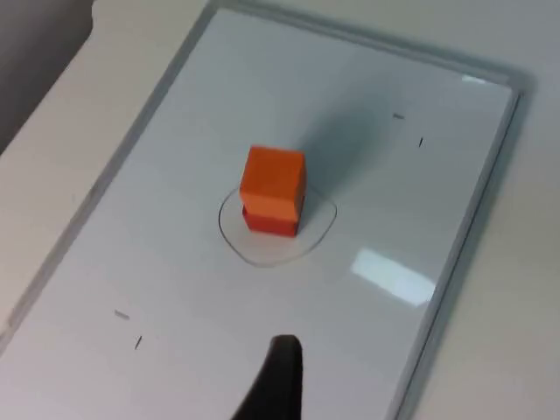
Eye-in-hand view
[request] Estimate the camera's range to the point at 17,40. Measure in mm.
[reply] 679 mm
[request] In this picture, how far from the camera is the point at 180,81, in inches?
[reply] 25.5 in
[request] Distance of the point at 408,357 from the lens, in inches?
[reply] 19.3 in
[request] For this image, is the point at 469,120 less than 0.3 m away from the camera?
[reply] no
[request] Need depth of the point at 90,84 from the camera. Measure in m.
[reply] 0.675 m
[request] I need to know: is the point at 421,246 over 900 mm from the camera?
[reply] no
